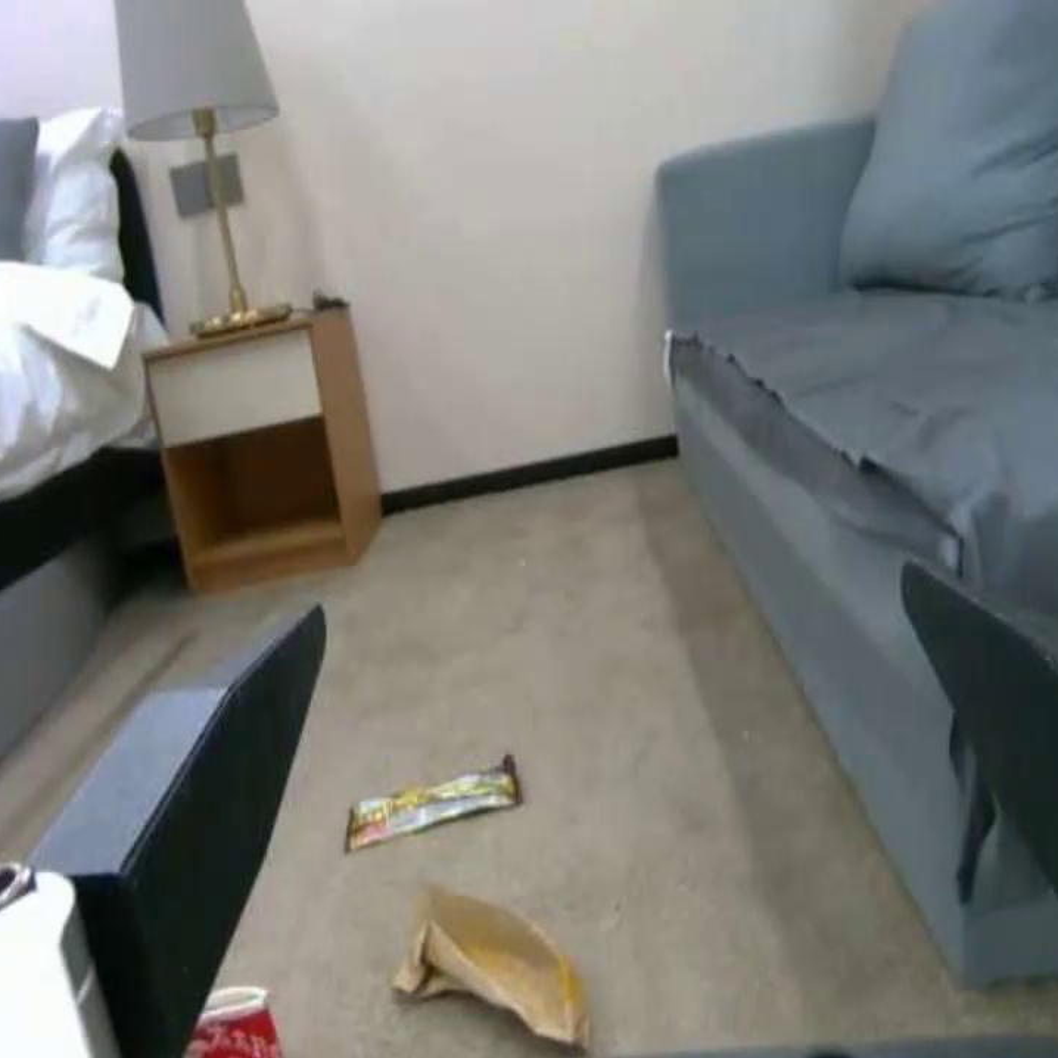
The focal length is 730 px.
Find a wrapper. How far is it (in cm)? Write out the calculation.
Location: (433, 805)
Endpoints: (346, 832), (518, 778)
Apparent size = sqrt((518 - 346)**2 + (832 - 778)**2) = 180 px
Physical size ~ 20.8 cm
Distance from the camera = focal length * physical size / apparent size = 730 * 20.8 / 180 = 84.4 cm
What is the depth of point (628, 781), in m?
0.854
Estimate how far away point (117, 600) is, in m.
1.712
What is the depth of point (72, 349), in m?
1.330
